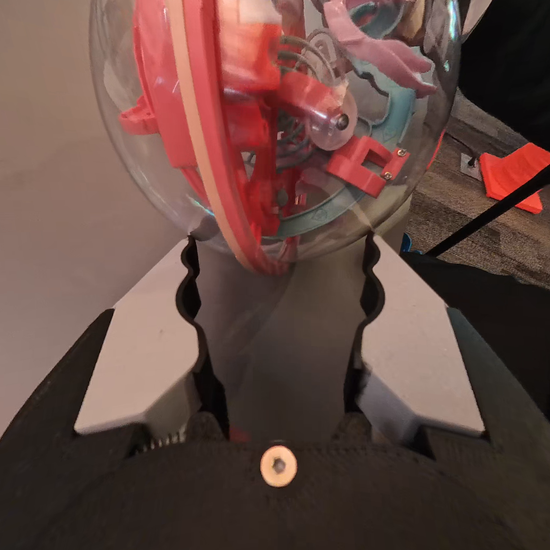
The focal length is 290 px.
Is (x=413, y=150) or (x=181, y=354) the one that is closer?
(x=181, y=354)

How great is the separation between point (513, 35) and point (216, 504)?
1.100 ft

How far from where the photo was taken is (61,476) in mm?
53

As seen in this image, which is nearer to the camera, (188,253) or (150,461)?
(150,461)

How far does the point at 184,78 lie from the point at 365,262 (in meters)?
0.093

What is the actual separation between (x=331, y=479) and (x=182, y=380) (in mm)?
38

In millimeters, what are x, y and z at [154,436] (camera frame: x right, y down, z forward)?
(-26, 35, 66)

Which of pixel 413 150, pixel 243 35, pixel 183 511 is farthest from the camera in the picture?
pixel 413 150

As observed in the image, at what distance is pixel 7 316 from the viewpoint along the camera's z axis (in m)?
0.153

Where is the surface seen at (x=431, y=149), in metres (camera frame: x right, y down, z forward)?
(0.062, -0.050, 0.112)

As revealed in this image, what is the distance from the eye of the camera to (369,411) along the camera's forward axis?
0.071 metres

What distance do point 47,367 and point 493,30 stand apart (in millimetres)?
368

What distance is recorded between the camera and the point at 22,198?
179 millimetres

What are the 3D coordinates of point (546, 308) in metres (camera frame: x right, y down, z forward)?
(0.240, 0.029, 0.254)

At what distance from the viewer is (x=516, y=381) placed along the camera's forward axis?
67 millimetres

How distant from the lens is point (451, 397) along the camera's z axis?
0.064 meters

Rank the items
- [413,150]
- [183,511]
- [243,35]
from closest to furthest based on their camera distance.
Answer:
[183,511] < [243,35] < [413,150]

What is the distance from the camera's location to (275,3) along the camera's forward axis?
0.237 ft

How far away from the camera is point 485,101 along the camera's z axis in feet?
0.833

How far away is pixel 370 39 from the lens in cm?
8.1

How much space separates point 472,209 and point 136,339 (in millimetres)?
1587

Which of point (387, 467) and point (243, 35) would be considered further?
point (243, 35)
